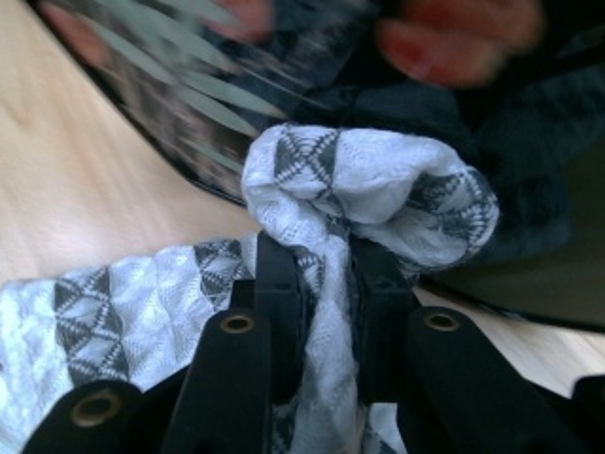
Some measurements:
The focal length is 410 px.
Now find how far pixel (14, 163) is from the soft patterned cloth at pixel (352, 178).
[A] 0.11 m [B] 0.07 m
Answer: A
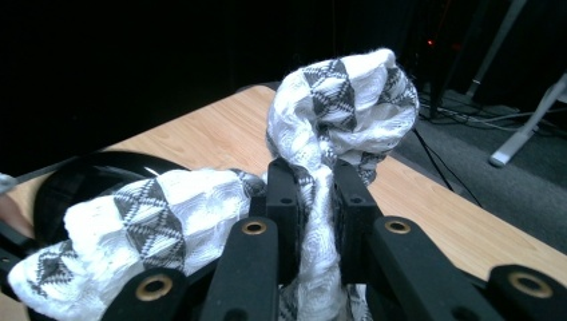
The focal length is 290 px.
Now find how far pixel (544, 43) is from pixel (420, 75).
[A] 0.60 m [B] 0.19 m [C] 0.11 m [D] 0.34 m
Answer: A
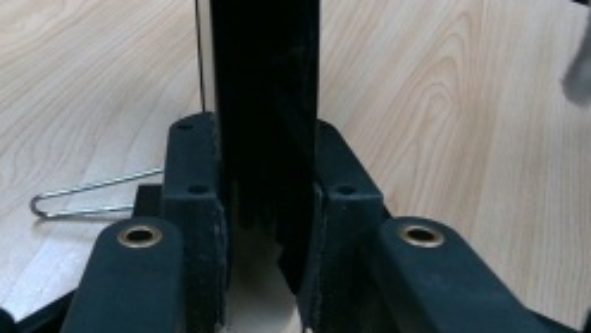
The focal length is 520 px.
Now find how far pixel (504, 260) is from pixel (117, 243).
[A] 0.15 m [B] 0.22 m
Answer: B
